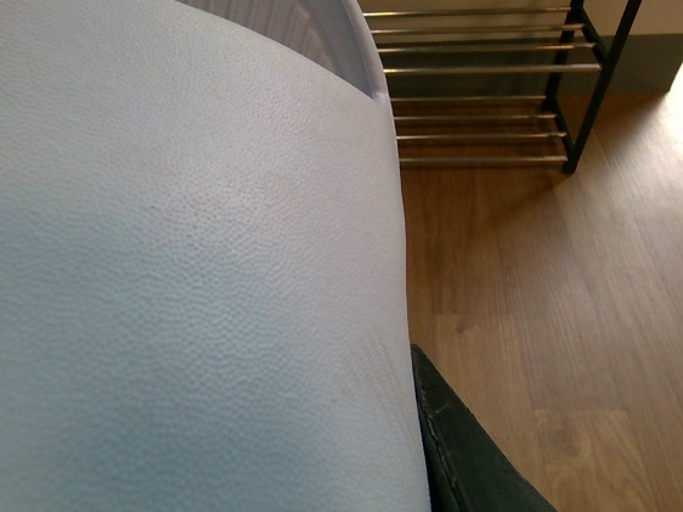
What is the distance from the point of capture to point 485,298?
2.116ft

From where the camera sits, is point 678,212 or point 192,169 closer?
point 192,169

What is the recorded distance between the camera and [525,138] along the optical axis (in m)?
0.84

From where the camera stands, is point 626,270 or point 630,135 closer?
point 626,270

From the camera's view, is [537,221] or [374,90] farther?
[537,221]

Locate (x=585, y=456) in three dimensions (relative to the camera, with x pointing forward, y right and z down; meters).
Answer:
(0.512, 0.263, 0.216)

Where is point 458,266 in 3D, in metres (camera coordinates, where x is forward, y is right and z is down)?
(0.679, 0.165, 0.015)

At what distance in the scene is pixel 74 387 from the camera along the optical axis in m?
0.06

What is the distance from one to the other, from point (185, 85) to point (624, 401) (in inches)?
24.54

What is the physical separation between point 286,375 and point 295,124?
0.03m

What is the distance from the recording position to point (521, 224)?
0.72 metres

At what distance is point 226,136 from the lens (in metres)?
0.06

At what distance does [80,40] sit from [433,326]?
1.949 feet

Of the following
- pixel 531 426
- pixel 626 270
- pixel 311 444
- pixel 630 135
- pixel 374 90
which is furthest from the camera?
pixel 630 135

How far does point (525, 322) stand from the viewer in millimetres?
618

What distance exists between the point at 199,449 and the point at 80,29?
0.182 feet

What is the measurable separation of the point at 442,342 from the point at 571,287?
0.20m

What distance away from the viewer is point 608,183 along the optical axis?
2.504 feet

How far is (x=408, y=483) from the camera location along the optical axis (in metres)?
0.07

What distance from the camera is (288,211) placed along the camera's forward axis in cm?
6.3

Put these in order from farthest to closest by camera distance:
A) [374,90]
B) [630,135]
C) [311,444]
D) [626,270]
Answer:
[630,135]
[626,270]
[374,90]
[311,444]

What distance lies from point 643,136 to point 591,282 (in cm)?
36.2

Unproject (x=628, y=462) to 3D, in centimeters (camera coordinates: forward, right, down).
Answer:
(50.5, 30.7, 22.1)
